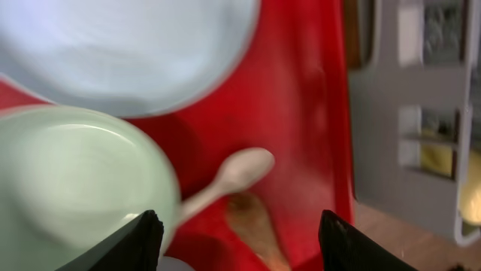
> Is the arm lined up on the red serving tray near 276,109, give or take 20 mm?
No.
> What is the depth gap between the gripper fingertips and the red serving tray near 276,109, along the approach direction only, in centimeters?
Roughly 14.4 cm.
